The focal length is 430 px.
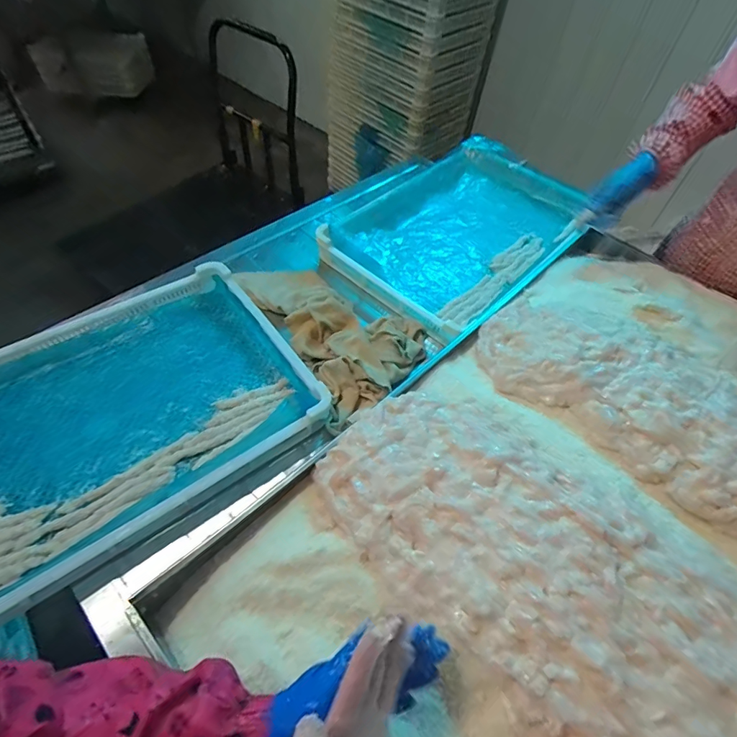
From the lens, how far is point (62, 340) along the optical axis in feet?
2.389

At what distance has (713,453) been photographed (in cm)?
52.8

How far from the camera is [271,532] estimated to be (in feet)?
1.753

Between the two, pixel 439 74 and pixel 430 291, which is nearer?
pixel 430 291

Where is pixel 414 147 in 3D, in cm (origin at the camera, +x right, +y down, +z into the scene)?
(19.6, -95.1, 185.9)

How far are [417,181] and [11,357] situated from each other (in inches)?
35.99

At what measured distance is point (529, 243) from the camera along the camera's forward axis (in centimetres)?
97.8

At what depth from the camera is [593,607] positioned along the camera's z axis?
42.1 cm

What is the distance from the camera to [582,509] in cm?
48.0

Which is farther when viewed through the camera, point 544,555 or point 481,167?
point 481,167

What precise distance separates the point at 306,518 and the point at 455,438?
0.701 feet

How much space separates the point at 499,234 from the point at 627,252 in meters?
0.281

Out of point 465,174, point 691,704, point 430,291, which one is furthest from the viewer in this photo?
point 465,174

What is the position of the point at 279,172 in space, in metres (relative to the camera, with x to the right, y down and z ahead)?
(-0.464, -1.024, 2.257)

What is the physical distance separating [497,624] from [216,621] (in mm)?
301

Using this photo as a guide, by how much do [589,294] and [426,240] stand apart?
14.73 inches

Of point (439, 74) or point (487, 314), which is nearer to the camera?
point (487, 314)

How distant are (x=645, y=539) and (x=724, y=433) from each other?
186 millimetres

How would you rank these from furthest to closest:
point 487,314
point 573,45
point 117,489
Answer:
point 573,45
point 487,314
point 117,489

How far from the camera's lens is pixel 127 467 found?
0.621m

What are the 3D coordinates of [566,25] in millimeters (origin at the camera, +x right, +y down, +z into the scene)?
(750, -1302, 1642)

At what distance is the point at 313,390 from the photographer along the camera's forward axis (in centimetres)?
66.6

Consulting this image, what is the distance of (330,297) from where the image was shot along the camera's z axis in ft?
2.628
